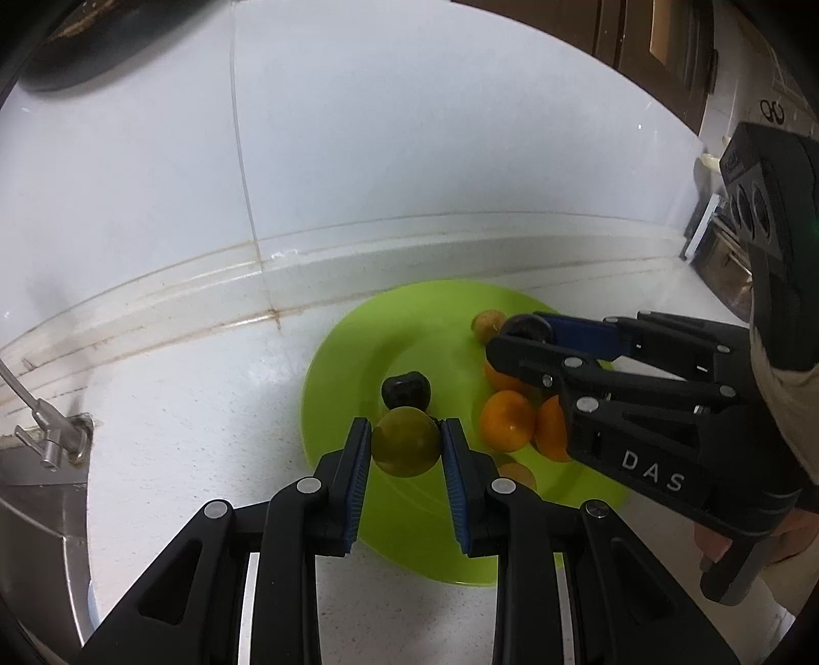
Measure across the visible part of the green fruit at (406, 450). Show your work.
Physical span ≈ 2.7 cm
Endpoints: (406, 406), (406, 477)
Span in pixels = 477 − 406 = 71 px
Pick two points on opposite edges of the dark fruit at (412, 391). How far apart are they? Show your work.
Physical span ≈ 2.8 cm
Endpoints: (381, 391), (430, 391)
Span in pixels = 430 − 381 = 49 px
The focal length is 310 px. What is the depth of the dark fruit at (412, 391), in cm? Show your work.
Depth = focal length × physical span ÷ span in pixels = 310 × 2.8 ÷ 49 = 17.7 cm
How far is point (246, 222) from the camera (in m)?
0.19
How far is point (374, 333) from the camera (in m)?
0.21
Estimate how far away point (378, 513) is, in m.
0.14
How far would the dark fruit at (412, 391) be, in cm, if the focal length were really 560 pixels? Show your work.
Depth = focal length × physical span ÷ span in pixels = 560 × 2.8 ÷ 49 = 32.0 cm
